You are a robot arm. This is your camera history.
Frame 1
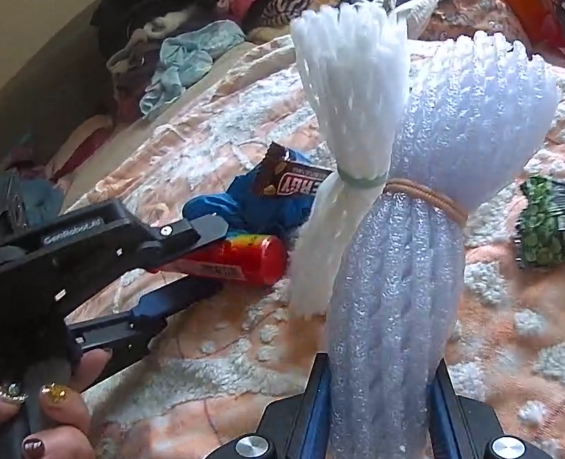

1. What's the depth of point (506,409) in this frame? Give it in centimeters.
12 centimetres
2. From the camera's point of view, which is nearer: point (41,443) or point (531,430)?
Point (531,430)
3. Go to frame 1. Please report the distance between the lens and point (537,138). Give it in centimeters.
11 centimetres
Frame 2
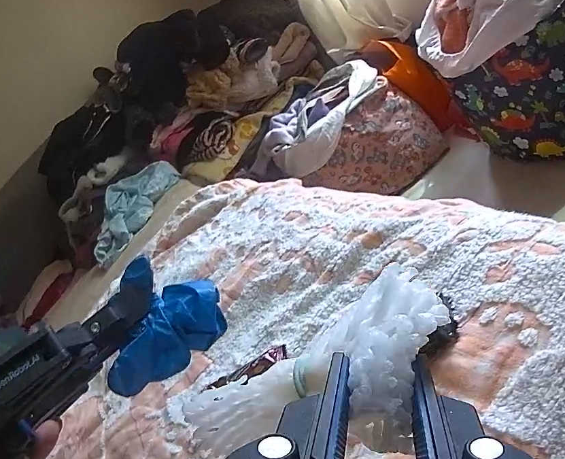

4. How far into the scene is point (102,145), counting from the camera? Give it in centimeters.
168 centimetres
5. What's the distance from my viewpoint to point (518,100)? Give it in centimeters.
90 centimetres
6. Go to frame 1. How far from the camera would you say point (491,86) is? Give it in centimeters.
11 centimetres
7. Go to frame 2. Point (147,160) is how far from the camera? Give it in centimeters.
169 centimetres
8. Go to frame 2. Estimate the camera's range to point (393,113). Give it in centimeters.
137 centimetres
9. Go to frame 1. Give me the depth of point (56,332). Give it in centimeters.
18 centimetres
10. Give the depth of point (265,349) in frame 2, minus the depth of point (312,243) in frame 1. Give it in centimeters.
17 centimetres
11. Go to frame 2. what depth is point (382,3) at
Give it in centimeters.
151 centimetres
